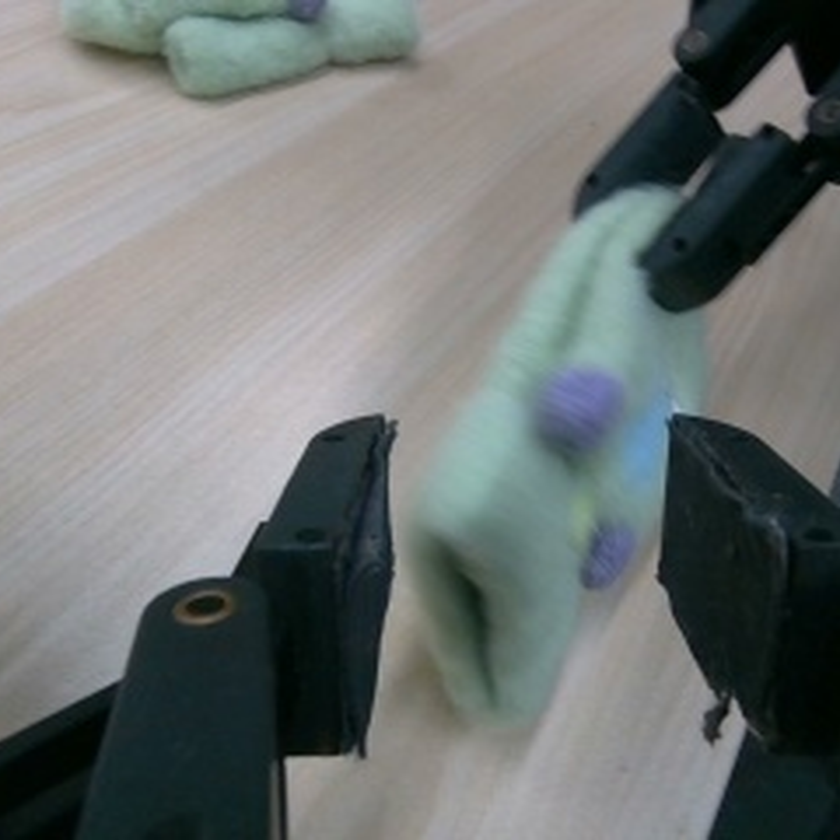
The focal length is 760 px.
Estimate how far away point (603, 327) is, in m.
0.153
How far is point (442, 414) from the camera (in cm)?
19.2
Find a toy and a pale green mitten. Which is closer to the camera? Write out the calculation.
Toy: at (239, 43), depth ≈ 23.1 cm
Pale green mitten: at (533, 519), depth ≈ 13.9 cm
Depths: 13.9 < 23.1
Closer: pale green mitten
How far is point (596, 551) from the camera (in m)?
0.158
